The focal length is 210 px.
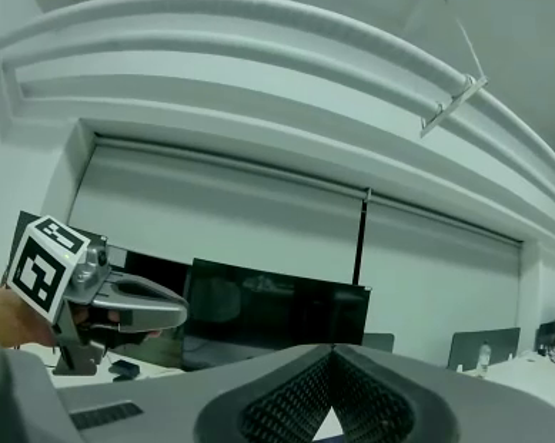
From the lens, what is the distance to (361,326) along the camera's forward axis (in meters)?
0.68

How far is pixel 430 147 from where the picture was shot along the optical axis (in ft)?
3.31

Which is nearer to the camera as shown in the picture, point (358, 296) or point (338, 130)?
point (358, 296)

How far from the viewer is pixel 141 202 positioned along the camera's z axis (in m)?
1.21

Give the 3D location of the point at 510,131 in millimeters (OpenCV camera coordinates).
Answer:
(1079, -485, 631)

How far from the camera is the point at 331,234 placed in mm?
1214

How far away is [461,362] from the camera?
76.4 centimetres

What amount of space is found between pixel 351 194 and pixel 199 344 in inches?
42.98

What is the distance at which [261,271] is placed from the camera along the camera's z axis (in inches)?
28.14

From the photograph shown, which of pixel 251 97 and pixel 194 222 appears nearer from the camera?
pixel 251 97

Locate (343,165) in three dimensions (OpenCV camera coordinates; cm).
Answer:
(33.5, -29.9, 108.7)

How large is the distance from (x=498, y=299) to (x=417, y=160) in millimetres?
1428

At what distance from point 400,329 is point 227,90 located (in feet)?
5.47

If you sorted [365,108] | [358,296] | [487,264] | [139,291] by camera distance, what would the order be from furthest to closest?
[487,264], [365,108], [358,296], [139,291]

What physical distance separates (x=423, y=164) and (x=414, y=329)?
3.509 ft

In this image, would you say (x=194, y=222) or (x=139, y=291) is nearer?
(x=139, y=291)

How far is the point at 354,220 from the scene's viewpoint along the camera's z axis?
124.2 centimetres

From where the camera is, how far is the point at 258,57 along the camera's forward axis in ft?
2.67

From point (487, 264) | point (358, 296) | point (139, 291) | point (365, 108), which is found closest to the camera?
point (139, 291)

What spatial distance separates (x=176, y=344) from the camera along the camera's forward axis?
0.81 metres

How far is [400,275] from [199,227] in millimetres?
1221

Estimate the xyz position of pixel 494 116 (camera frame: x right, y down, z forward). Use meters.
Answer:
(0.936, -0.522, 0.620)

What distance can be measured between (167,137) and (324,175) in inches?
36.13
